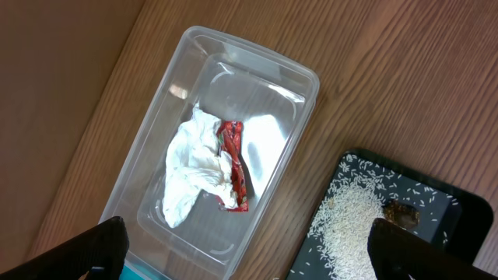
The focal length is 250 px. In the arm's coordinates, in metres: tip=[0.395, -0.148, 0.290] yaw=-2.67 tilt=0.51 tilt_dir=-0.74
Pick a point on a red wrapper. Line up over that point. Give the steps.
Red wrapper: pixel (229, 133)
Spot straight below the gripper: (285, 170)
Offset right in the image ≈ -0.085 m
Offset up in the image ≈ 0.057 m
Image right, in the arm's axes = (cos(yaw), sin(yaw)) = (cos(-2.67), sin(-2.67)) = (-0.891, -0.454)
Image up, in the arm's axes = (-sin(yaw), cos(yaw)) = (0.454, -0.891)
Move = offset right · image right + offset up · image up = -0.085 · (-0.891, -0.454) + 0.057 · (0.454, -0.891) = (0.102, -0.012) m
New position = tip + move = (0.395, -0.148) + (0.102, -0.012) = (0.497, -0.160) m
Length of the move = √(0.102² + (-0.012)²) = 0.103 m
Lined up before the move (within 0.02 m)? 0.103 ≥ 0.02, so no
